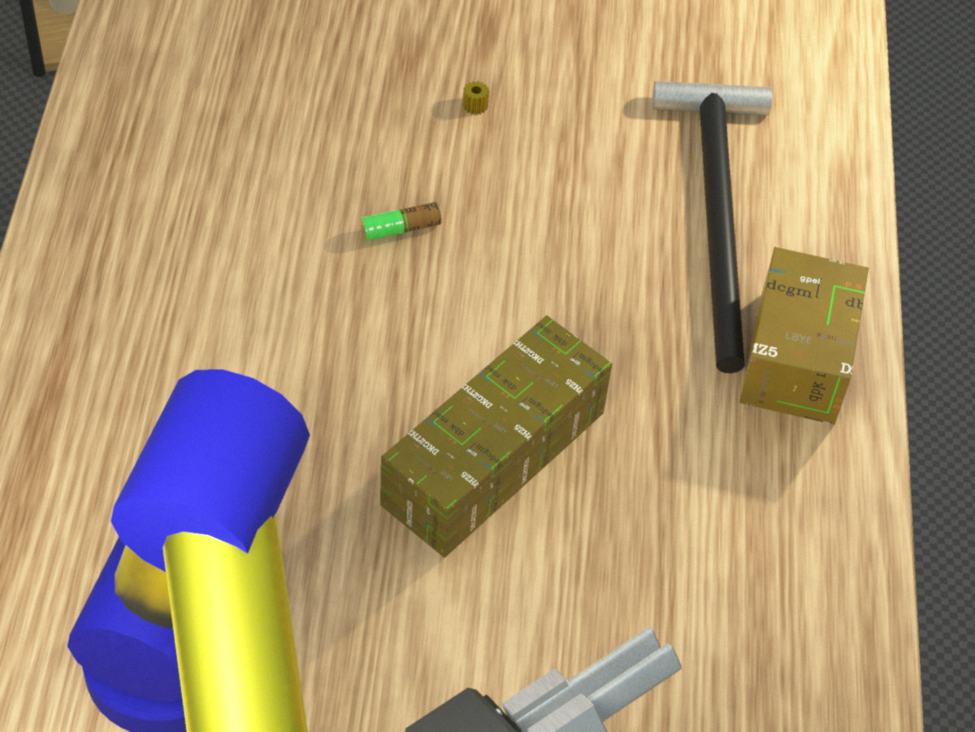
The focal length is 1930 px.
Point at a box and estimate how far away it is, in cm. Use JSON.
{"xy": [494, 435], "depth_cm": 151.0}
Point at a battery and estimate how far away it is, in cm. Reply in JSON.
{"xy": [400, 221], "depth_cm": 170.6}
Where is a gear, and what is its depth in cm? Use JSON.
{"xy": [475, 98], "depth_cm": 179.8}
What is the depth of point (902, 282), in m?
2.947
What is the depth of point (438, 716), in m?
1.206
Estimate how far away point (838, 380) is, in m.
1.574
